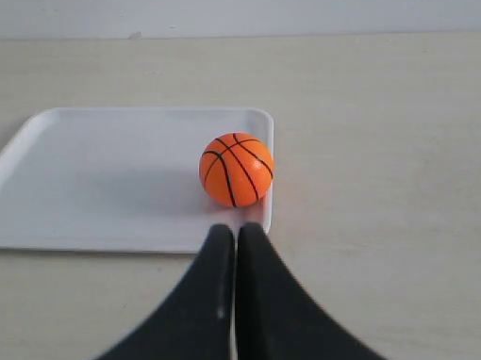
The real-world width of the orange ball is close to 58 millimeters.
Of the white tray and the orange ball, the one farther from the camera is the white tray.
